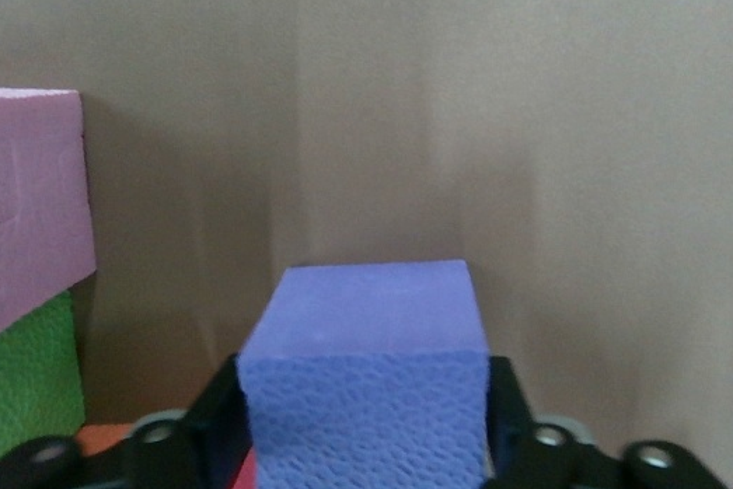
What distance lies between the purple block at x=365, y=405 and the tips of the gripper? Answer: 4.1 centimetres
